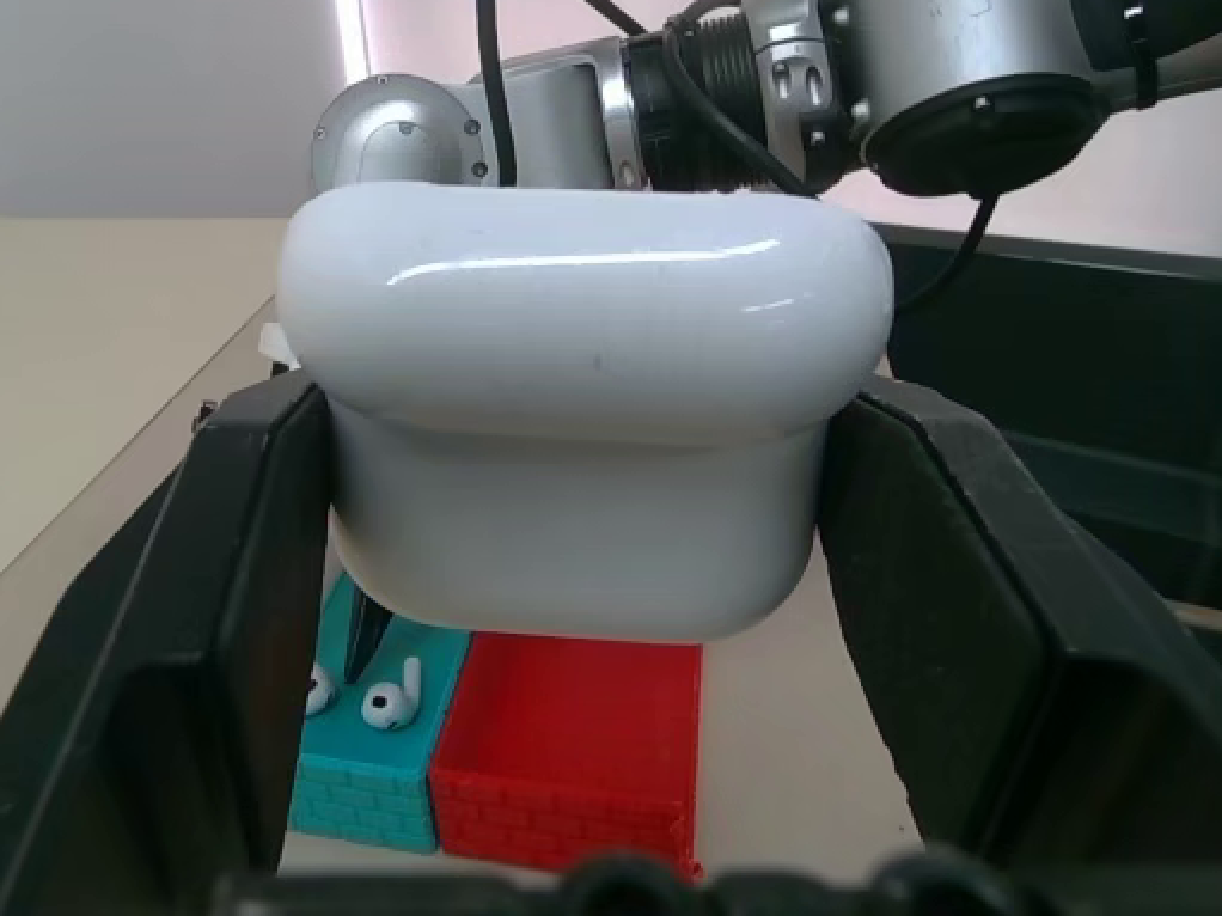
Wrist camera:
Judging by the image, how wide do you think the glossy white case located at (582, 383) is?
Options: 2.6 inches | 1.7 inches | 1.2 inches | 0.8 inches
1.7 inches
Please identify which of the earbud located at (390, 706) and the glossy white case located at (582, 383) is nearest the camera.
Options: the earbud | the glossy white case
the glossy white case
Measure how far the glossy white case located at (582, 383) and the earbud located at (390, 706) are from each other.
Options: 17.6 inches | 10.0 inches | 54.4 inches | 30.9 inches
10.0 inches
